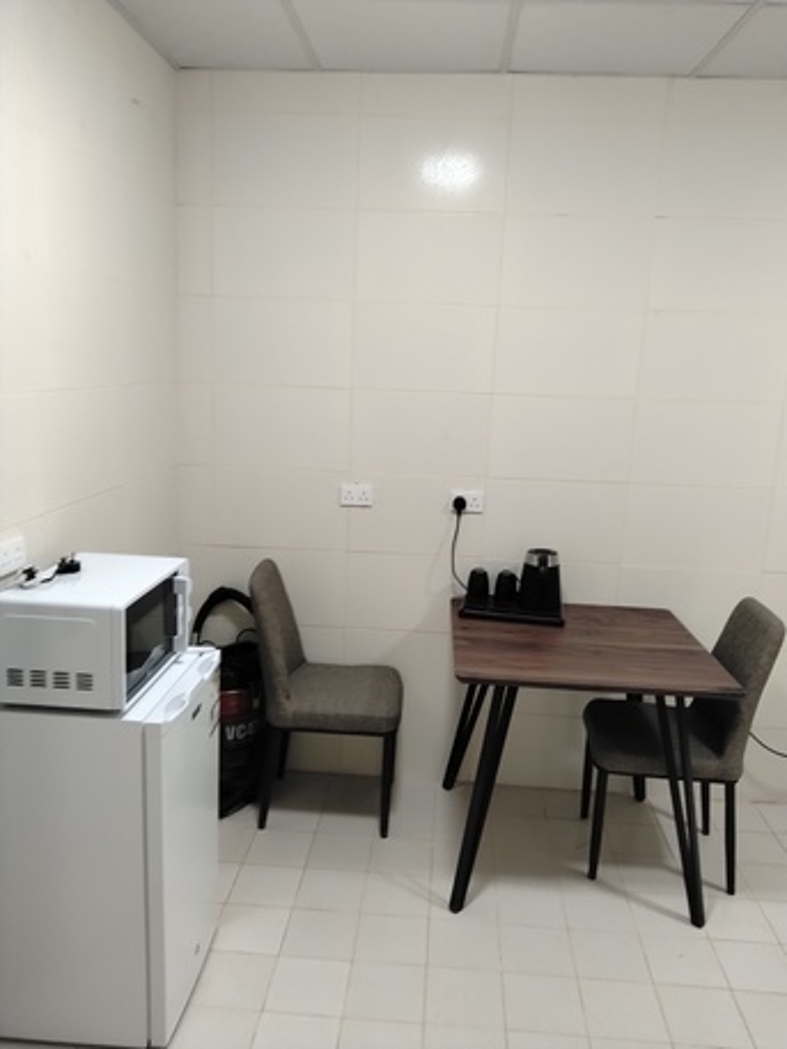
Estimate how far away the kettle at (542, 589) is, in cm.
280.5
